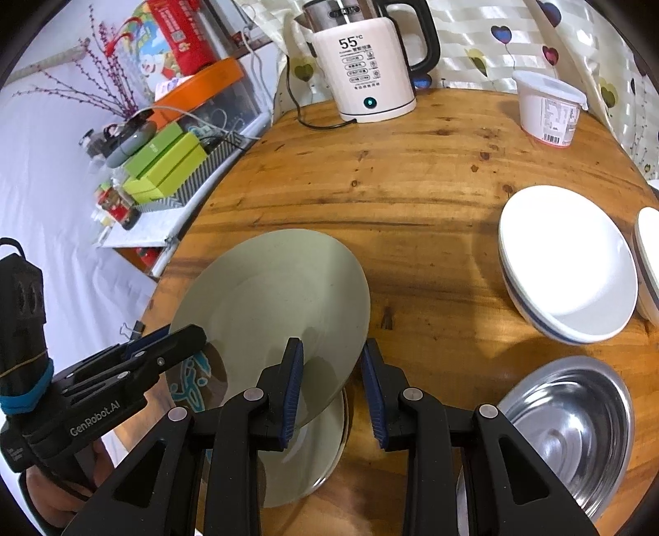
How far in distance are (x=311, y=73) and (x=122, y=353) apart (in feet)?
2.223

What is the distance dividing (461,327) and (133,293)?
1.232m

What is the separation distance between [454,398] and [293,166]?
0.352 m

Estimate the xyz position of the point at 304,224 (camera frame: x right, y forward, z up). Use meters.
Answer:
(-0.027, 0.268, 0.060)

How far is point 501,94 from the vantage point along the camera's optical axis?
31.4cm

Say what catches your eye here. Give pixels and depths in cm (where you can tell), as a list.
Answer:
- pale green plate (268, 297): 16.7 cm
- steel bowl (573, 425)

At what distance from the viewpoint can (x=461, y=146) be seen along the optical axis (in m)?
0.257

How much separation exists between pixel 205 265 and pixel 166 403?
176 mm

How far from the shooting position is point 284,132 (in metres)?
0.448

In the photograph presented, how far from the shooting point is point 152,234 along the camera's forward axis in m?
0.435

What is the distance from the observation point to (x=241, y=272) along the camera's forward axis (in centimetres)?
18.4

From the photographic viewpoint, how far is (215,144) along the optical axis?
49.4 centimetres

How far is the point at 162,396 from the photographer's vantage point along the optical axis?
0.713ft

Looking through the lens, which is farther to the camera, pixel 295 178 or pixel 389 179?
pixel 295 178

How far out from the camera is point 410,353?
0.164 meters

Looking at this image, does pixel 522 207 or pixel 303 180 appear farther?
pixel 303 180

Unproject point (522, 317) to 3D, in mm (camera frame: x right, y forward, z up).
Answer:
(140, 144, -27)

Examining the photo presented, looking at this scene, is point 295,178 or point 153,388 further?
point 295,178
